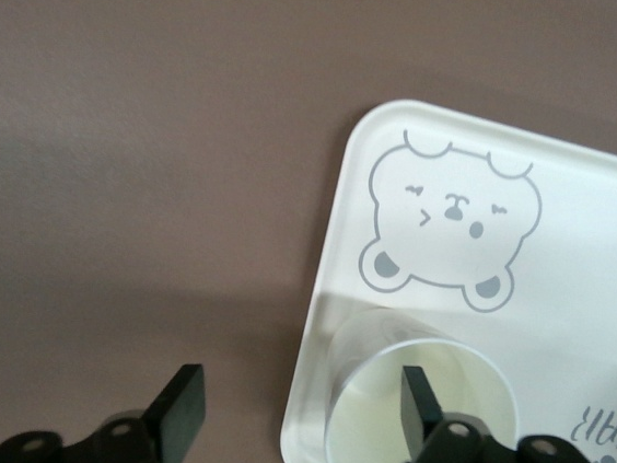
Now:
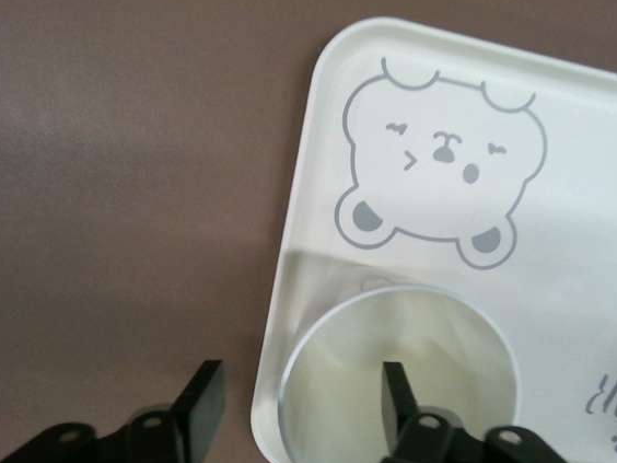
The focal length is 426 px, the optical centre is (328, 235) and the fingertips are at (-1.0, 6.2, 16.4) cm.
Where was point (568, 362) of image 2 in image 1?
[556, 395]
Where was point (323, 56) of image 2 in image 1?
[357, 129]
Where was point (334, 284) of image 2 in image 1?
[357, 323]
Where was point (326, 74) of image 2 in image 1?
[358, 144]
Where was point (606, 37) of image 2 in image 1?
[592, 118]
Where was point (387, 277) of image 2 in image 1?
[403, 318]
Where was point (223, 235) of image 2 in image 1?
[262, 278]
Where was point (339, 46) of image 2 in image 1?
[371, 121]
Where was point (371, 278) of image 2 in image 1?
[389, 320]
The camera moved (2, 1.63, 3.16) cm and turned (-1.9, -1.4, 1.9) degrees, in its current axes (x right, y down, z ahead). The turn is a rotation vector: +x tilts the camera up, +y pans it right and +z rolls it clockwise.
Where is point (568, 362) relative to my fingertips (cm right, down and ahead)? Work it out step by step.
Same point in image 1: (556, 395)
Lens distortion: small
With the camera's turn undone = (556, 395) rotated by (1.9, 1.4, -1.9) degrees = (572, 373)
Disparity in y = 373 − 362 = 11 px
Pixels from centre = 373 − 235 = 138 px
Depth = (focal length × move down − pixels from centre × move ahead) ÷ disparity = (426 × 1.63 − 138 × 3.16) ÷ 11 = (694.38 − 436.08) ÷ 11 = 258.3 ÷ 11 = 23.5 cm
Right of the camera ≈ 13.4 cm
Down from the camera ≈ 7.1 cm
Offset = (right, down, depth) − fingertips = (13.4, 7.1, 23.5) − (-1.0, 6.2, 16.4) = (14.4, 0.9, 7.1) cm
Is that point where the fingertips would close? no
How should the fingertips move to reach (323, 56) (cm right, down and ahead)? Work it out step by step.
Same point in image 1: (357, 129)
Lens distortion: small
With the camera's turn undone = (357, 129) rotated by (1.9, 1.4, -1.9) degrees = (364, 113)
Disparity in y = 113 − 56 = 57 px
Pixels from centre = 113 − 235 = -122 px
Depth = (focal length × move down − pixels from centre × move ahead) ÷ disparity = (426 × 1.63 − (-122) × 3.16) ÷ 57 = (694.38 − (-385.52)) ÷ 57 = 1079.9 ÷ 57 = 18.9 cm
Right of the camera = (x − centre x) × depth ÷ focal length = (323 − 328) × 18.9 ÷ 426 = -0.2 cm
Down from the camera = (y − centre y) × depth ÷ focal length = (56 − 235) × 18.9 ÷ 426 = -7.9 cm
Offset = (right, down, depth) − fingertips = (-0.2, -7.9, 18.9) − (-1.0, 6.2, 16.4) = (0.8, -14.1, 2.5) cm
Is that point where the fingertips would close? no
